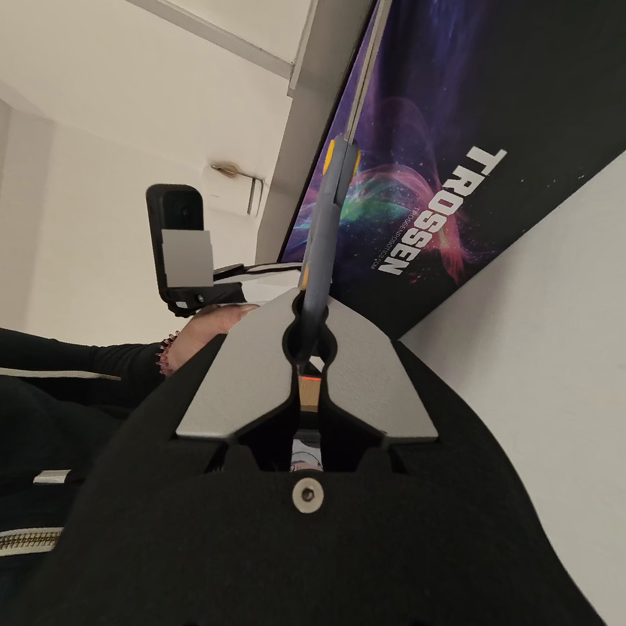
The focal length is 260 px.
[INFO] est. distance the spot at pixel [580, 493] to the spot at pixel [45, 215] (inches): 84.7
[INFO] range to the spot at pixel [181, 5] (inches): 24.0
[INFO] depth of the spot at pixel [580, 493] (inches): 7.3
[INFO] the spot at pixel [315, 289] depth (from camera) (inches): 4.4
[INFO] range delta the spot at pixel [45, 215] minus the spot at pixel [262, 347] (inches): 52.5
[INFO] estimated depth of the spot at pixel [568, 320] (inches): 8.3
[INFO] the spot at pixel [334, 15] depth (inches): 8.1
